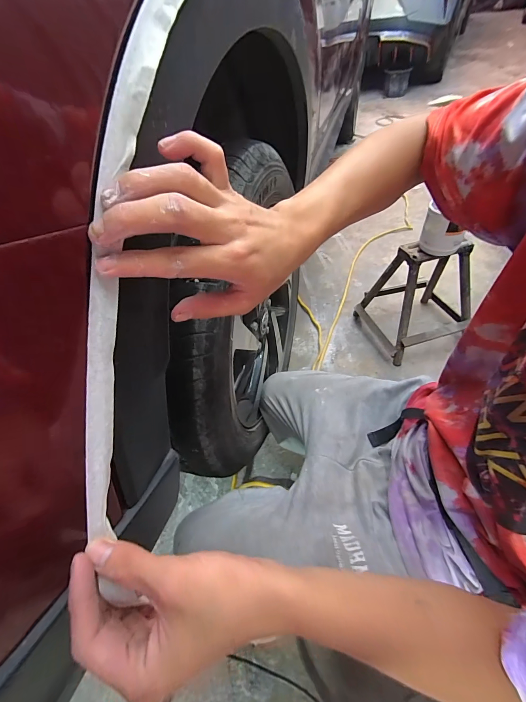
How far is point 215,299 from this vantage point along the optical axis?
0.248 m

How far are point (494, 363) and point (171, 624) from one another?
41.9 centimetres

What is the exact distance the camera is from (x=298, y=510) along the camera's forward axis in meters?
0.435

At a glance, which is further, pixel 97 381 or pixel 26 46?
pixel 26 46

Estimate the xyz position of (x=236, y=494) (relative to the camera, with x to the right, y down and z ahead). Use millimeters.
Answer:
(-46, 247, 533)

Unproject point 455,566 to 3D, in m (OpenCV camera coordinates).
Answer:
(0.222, 0.249, 0.356)

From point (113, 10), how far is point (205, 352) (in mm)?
849

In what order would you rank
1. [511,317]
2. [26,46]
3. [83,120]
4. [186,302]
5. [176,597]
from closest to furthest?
[176,597] < [186,302] < [511,317] < [83,120] < [26,46]

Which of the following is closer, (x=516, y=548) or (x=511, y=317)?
(x=516, y=548)

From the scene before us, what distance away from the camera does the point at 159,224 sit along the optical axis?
18.1cm

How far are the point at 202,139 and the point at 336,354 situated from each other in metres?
0.861

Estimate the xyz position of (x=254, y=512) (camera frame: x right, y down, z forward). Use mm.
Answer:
(-12, 239, 457)

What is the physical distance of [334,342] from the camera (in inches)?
41.26

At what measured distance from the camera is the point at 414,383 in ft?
1.817

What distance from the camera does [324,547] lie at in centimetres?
39.3

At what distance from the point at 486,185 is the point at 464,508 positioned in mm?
343

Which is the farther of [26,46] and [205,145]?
[26,46]

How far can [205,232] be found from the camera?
20.1 cm

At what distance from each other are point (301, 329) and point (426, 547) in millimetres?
793

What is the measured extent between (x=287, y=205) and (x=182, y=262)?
128mm

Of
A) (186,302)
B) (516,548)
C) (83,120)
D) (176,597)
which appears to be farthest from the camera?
(83,120)

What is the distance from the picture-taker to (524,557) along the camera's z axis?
27.1cm

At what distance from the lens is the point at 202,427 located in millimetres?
435
